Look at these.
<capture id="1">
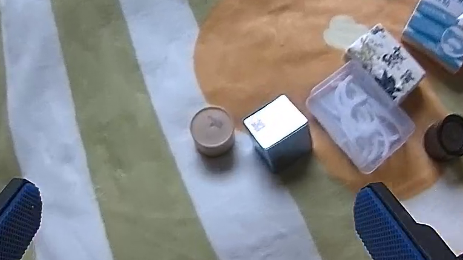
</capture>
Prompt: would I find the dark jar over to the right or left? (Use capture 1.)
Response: right

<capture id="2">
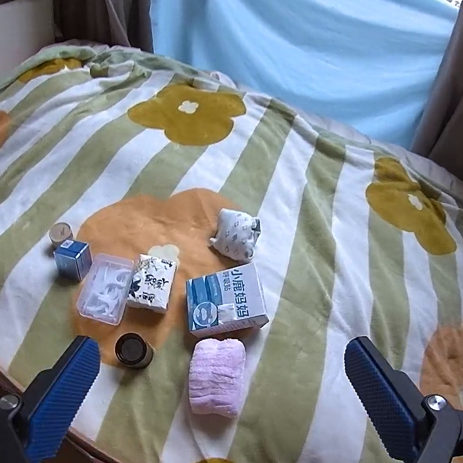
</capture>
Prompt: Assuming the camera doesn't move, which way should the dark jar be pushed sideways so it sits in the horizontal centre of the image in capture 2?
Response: right

